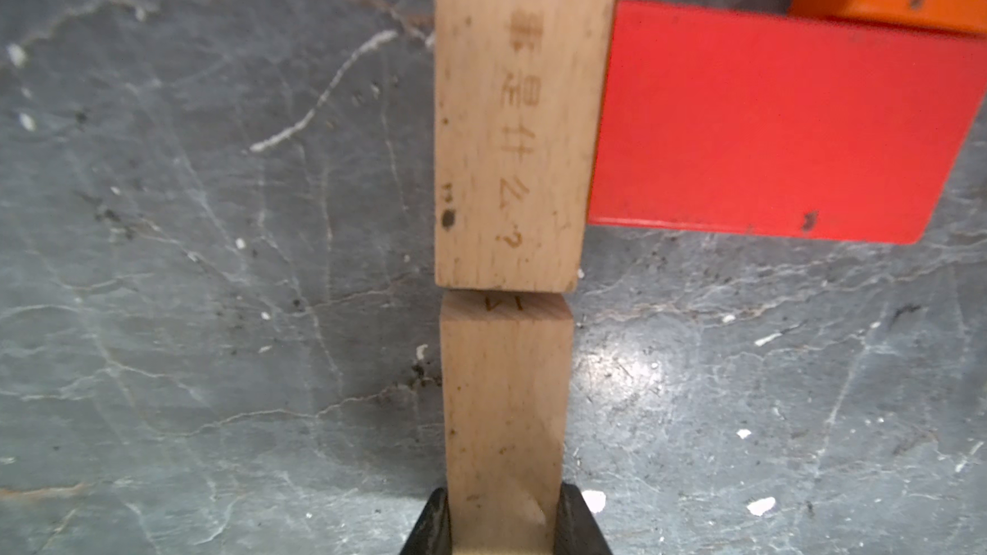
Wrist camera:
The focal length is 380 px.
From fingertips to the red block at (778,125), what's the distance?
9.4 centimetres
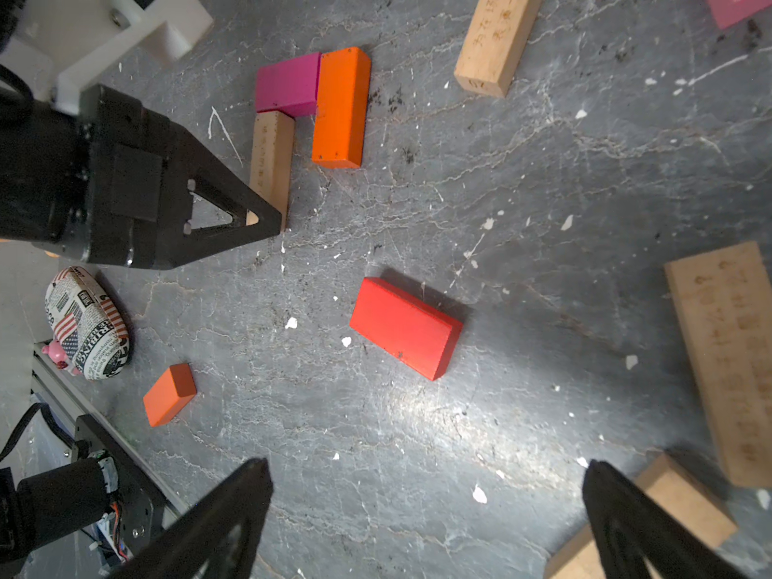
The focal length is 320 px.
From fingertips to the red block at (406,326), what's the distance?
8.4 centimetres
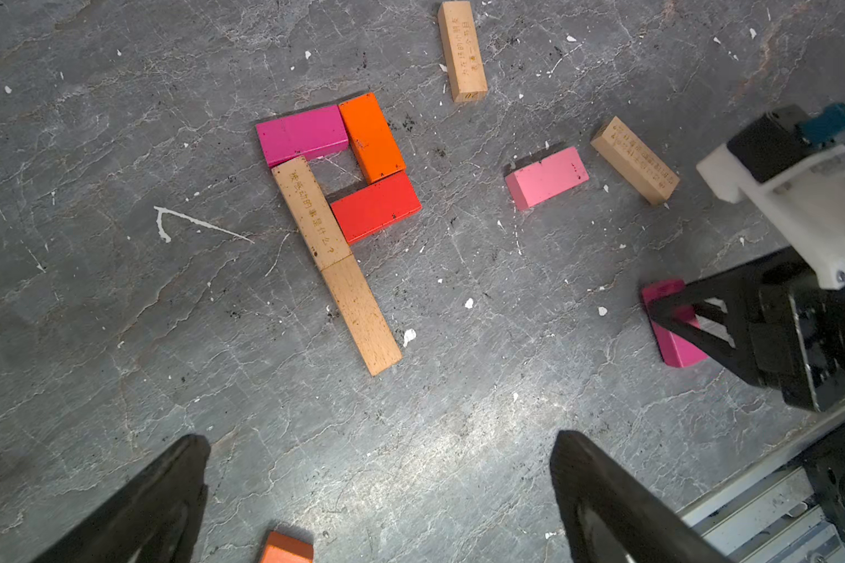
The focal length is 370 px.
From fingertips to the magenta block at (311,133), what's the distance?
21.7 centimetres
